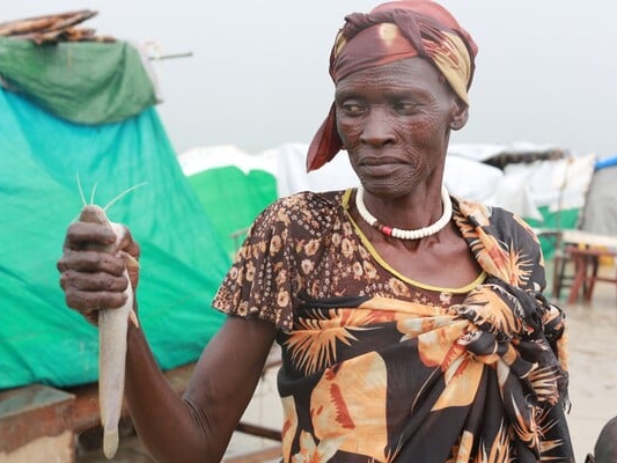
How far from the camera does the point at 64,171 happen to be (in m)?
4.52

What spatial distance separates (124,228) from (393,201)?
0.69 m

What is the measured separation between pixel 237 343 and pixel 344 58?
0.65 m

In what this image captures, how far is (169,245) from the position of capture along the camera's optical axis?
15.5ft

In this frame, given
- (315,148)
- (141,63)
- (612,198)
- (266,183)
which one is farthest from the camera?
(612,198)

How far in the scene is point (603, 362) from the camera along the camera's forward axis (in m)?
8.18

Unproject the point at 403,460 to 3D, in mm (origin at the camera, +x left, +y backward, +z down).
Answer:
(-192, -1440, 463)

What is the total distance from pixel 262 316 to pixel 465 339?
424 mm

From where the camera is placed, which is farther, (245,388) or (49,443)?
(49,443)

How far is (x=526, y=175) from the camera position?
18569 mm

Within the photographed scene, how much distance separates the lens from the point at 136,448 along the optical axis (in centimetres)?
496

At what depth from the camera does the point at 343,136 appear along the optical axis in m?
1.53

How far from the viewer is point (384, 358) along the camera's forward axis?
144 cm

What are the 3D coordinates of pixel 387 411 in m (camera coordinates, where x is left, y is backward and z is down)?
(-0.16, -1.45, 0.37)

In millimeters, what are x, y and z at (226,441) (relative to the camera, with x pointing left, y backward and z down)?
(180, -1551, 460)

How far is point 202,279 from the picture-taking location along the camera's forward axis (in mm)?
4754

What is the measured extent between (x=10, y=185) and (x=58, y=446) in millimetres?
1499

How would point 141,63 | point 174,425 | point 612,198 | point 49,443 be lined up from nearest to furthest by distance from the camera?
point 174,425, point 49,443, point 141,63, point 612,198

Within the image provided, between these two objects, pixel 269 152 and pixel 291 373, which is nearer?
pixel 291 373

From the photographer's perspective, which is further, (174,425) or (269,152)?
(269,152)

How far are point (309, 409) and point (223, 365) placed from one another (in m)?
0.20

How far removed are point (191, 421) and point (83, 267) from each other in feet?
1.60

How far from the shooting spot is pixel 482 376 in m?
1.53
